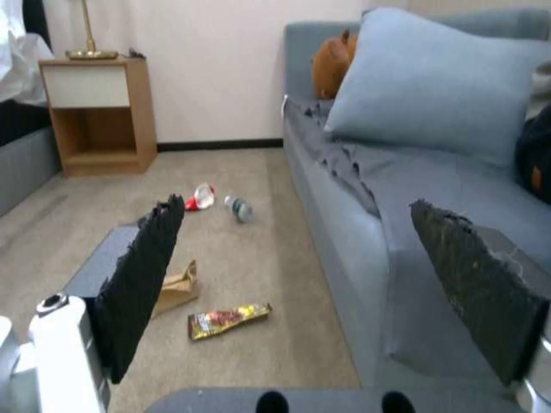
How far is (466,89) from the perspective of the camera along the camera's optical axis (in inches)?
27.06

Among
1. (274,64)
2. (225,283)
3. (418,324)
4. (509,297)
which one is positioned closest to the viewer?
(509,297)

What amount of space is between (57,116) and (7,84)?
0.296 metres

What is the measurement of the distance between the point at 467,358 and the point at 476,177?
0.975 feet

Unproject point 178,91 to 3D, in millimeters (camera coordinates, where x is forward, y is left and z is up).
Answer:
(1736, 609, 542)

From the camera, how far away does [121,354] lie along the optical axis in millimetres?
74

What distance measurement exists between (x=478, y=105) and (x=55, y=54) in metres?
2.049

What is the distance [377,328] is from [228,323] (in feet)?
1.323

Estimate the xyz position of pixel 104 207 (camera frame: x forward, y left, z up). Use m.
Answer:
(1.215, 0.752, -0.001)

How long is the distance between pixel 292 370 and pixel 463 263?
0.601 meters

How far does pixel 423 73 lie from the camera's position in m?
0.712

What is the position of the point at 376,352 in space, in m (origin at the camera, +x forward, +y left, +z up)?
(0.475, -0.173, -0.187)

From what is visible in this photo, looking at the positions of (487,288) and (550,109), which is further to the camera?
(550,109)

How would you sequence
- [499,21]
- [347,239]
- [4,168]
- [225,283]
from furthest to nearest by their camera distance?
[4,168]
[499,21]
[225,283]
[347,239]

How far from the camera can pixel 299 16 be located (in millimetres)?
1680

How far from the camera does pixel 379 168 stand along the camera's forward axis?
0.599m

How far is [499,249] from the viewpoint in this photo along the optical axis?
0.278 ft

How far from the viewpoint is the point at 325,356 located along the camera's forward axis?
2.170 feet

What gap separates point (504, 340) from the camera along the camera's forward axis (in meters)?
0.079

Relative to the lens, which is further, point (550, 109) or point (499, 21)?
point (499, 21)

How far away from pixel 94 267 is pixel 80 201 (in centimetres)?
145.2

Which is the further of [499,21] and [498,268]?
[499,21]

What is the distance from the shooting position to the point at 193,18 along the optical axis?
5.355 ft
